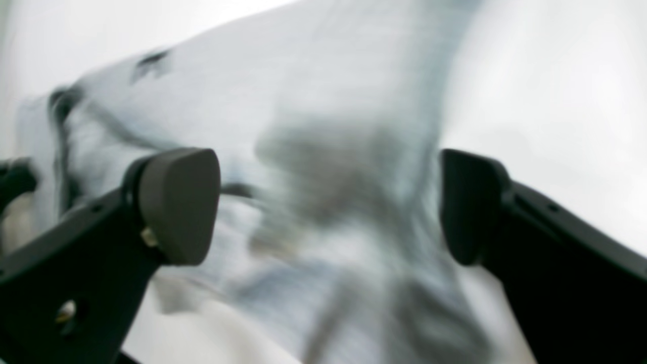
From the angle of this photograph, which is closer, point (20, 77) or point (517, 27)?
point (517, 27)

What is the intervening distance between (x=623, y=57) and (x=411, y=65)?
0.070 m

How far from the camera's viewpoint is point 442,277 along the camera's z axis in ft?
0.443

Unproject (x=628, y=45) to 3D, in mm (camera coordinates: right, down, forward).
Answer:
(99, -44, 87)

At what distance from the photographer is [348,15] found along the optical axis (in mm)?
137

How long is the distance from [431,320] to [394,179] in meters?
0.075

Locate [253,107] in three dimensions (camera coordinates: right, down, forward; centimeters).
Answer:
(-4.6, -5.0, 18.3)

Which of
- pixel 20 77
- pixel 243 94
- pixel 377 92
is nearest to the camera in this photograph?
pixel 377 92

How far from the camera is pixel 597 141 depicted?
96 mm

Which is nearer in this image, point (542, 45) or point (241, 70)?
point (542, 45)

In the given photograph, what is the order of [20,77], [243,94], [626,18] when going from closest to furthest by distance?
[626,18], [243,94], [20,77]

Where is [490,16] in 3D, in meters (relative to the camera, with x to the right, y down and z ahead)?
(0.064, -0.064, 0.106)

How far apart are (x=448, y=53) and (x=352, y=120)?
0.052 meters

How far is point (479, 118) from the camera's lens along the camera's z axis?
11.4 cm

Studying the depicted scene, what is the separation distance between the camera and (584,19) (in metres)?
0.092

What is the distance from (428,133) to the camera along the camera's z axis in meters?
0.126

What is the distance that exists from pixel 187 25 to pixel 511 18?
0.208 m

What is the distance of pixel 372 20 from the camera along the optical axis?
13.1cm

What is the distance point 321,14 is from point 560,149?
0.125 meters

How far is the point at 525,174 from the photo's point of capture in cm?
10.9

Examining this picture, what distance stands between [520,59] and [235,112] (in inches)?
6.38

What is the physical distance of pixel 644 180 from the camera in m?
0.091
